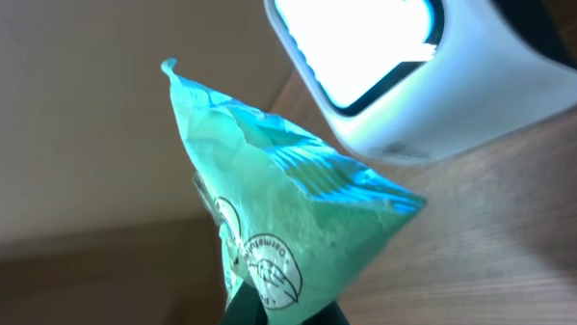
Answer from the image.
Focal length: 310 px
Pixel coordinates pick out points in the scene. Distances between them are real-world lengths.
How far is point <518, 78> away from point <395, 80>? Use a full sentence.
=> A straight line from point <518, 78> to point <395, 80> would be 4cm long.
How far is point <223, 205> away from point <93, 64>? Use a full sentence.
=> A straight line from point <223, 205> to point <93, 64> would be 27cm long.
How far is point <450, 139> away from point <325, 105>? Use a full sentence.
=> A straight line from point <450, 139> to point <325, 105> would be 6cm long.
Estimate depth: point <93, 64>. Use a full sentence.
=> From where the picture was taken, point <93, 64> is about 28cm away.
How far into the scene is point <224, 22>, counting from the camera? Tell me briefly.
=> From the lens, point <224, 22> is about 27cm away.
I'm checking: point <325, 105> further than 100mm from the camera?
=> yep
